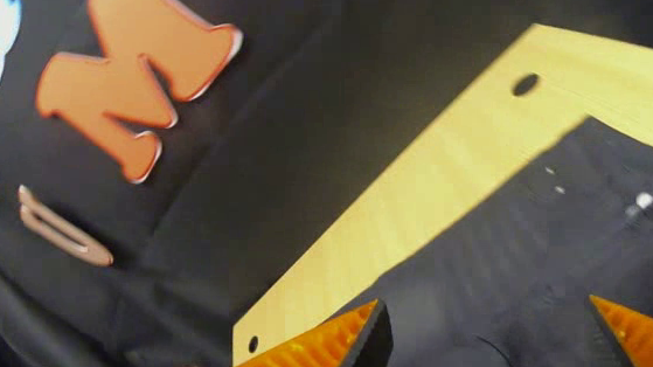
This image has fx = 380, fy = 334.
- depth to the spot at pixel [462, 293]: 37.5 cm
- farther from camera (the spot at pixel [278, 233] vs the spot at pixel [299, 26]): the spot at pixel [278, 233]
- further back: the spot at pixel [299, 123] or the spot at pixel [581, 158]: the spot at pixel [299, 123]
- the spot at pixel [169, 246] observed depth: 76.5 cm
